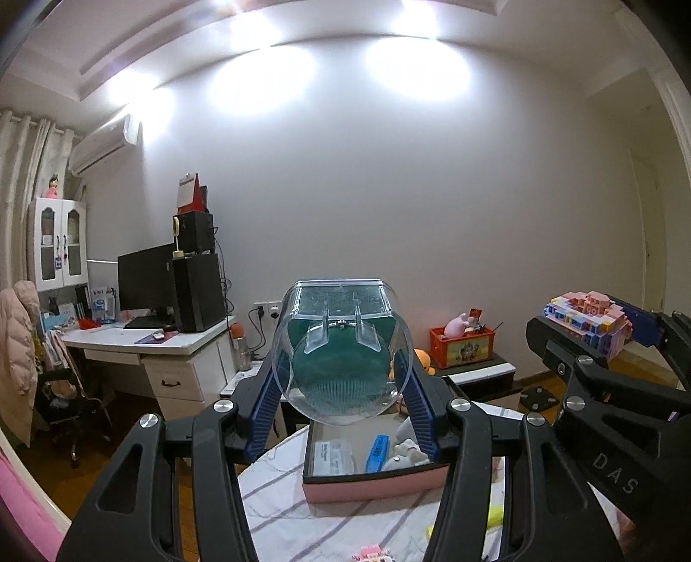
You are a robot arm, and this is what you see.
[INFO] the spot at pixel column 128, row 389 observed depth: 1.6 metres
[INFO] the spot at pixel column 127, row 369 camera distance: 1.6 metres
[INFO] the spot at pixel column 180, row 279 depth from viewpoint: 1.1 metres
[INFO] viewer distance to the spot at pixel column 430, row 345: 1.4 metres
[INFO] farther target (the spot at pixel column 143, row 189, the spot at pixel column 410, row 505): The spot at pixel column 143, row 189
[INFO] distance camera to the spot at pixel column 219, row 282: 1.3 metres
